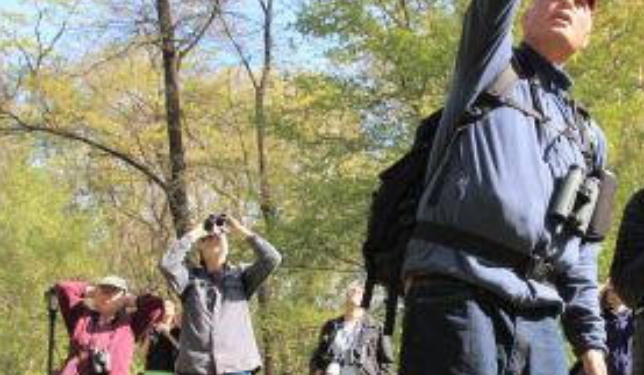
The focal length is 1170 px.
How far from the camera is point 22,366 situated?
37.8 meters

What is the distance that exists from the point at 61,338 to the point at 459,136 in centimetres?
3601

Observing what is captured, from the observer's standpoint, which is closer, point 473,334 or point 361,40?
point 473,334

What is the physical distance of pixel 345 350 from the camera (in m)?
11.5

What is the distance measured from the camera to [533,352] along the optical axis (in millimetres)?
3628

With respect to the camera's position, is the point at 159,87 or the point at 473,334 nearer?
the point at 473,334

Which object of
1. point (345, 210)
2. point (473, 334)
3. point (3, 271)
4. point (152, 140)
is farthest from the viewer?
point (3, 271)

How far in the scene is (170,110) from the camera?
28.7 metres

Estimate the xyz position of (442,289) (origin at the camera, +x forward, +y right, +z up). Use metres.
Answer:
(3.51, 0.37, -0.31)

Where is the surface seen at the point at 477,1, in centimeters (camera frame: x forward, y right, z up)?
(356, 48, 57)

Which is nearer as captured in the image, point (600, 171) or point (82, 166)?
point (600, 171)

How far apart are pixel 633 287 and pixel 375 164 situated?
1759cm

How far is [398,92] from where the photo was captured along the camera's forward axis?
21719mm

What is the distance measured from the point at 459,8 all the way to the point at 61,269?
2080 cm

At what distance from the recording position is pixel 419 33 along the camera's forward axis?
2154 cm

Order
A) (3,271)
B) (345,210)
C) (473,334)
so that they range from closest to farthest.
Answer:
(473,334) < (345,210) < (3,271)

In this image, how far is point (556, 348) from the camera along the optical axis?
3.71 metres

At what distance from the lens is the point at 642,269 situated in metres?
4.47

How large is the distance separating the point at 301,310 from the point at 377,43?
6580mm

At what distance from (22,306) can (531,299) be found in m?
36.1

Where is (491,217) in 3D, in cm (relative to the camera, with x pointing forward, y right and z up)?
(350, 51, -9)

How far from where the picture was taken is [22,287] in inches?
1497

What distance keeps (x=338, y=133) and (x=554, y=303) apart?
742 inches
